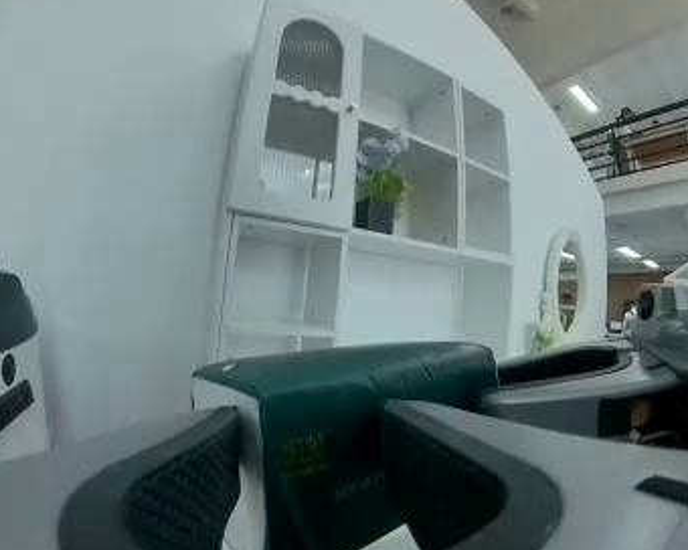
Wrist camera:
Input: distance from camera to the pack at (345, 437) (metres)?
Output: 0.094 m
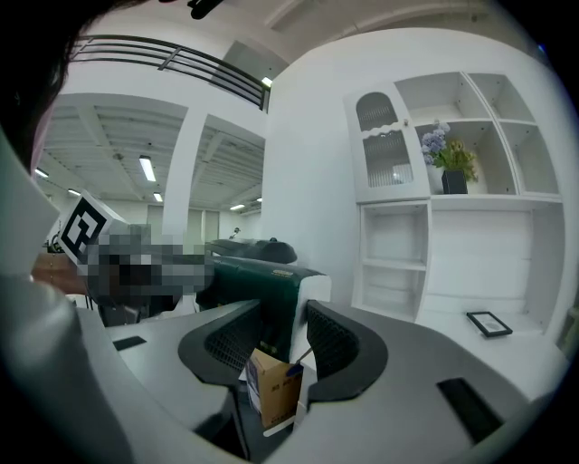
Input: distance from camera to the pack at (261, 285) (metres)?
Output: 0.106 m
